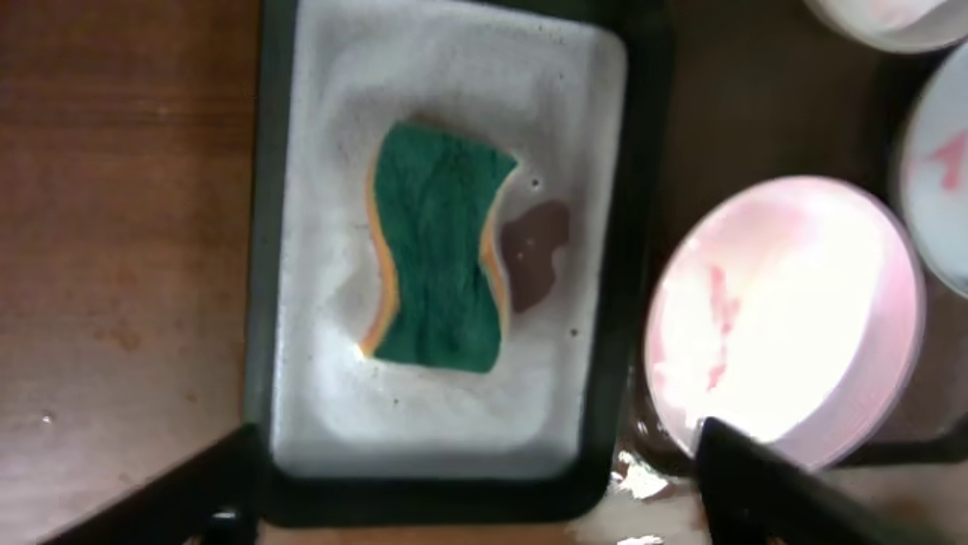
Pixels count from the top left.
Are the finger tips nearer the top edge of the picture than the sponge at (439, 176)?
no
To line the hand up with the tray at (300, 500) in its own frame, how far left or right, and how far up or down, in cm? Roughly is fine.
left by 10 centimeters, down by 15 centimeters
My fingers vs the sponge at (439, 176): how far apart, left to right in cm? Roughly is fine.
left by 2 centimeters
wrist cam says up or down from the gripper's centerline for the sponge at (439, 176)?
up
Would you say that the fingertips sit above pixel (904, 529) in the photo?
yes
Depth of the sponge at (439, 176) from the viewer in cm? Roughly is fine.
about 23 centimeters
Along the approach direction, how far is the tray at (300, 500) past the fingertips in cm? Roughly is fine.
about 11 centimeters
